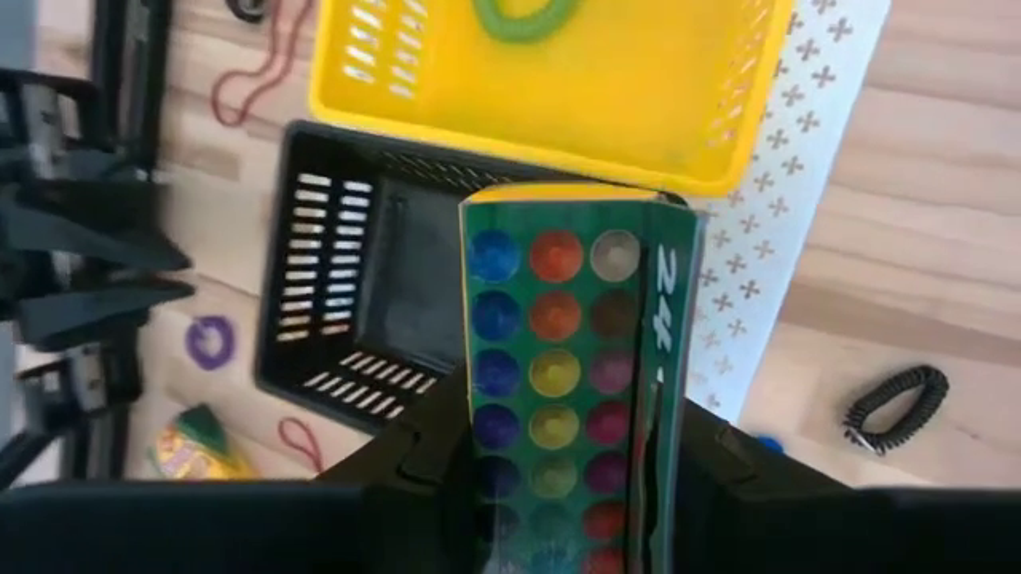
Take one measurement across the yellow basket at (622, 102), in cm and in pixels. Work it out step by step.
Real span ≈ 15.3 cm
Edge pixels: (310, 98), (766, 98)
Span in pixels = 766 - 310 = 456 px
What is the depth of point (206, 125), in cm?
45.6
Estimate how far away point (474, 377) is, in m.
0.082
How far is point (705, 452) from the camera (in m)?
0.067
